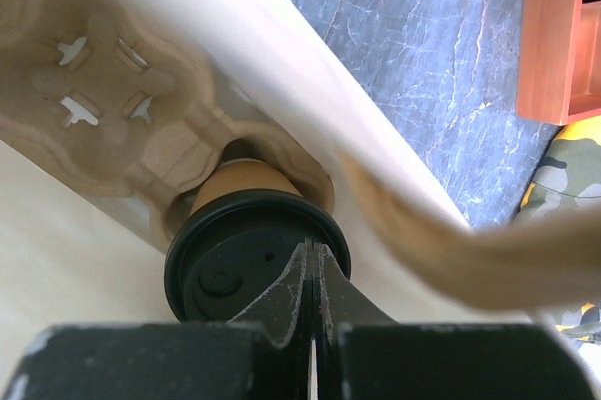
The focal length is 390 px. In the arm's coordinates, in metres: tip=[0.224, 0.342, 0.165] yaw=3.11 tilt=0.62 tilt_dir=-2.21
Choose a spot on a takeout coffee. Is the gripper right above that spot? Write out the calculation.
Takeout coffee: pixel (235, 256)
Spot straight below the gripper: (278, 209)
Gap right in the image ≈ -0.022 m
Gap up in the image ≈ -0.017 m
Image right, in the arm's axes = (cos(yaw), sin(yaw)) = (cos(3.11), sin(3.11)) = (-1.000, 0.032)
Image up, in the arm's axes = (-sin(yaw), cos(yaw)) = (-0.032, -1.000)
Move = gap right × image right + gap up × image up = -0.022 × (-1.000, 0.032) + (-0.017) × (-0.032, -1.000) = (0.023, 0.016) m
Goal = tip + move = (0.224, 0.342) + (0.023, 0.016) = (0.247, 0.358) m
Distance to move = √(0.023² + 0.016²) = 0.028 m
Lined up (within 0.02 m)? 0.028 ≥ 0.02, so no
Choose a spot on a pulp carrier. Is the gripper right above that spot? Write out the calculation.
Pulp carrier: pixel (110, 86)
Spot straight below the gripper: (278, 209)
Gap right in the image ≈ -0.071 m
Gap up in the image ≈ 0.052 m
Image right, in the arm's axes = (cos(yaw), sin(yaw)) = (cos(3.11), sin(3.11)) = (-1.000, 0.032)
Image up, in the arm's axes = (-sin(yaw), cos(yaw)) = (-0.032, -1.000)
Move = gap right × image right + gap up × image up = -0.071 × (-1.000, 0.032) + 0.052 × (-0.032, -1.000) = (0.069, -0.054) m
Goal = tip + move = (0.224, 0.342) + (0.069, -0.054) = (0.293, 0.288) m
Distance to move = √(0.069² + (-0.054)²) = 0.088 m
Lined up (within 0.02 m)? 0.088 ≥ 0.02, so no
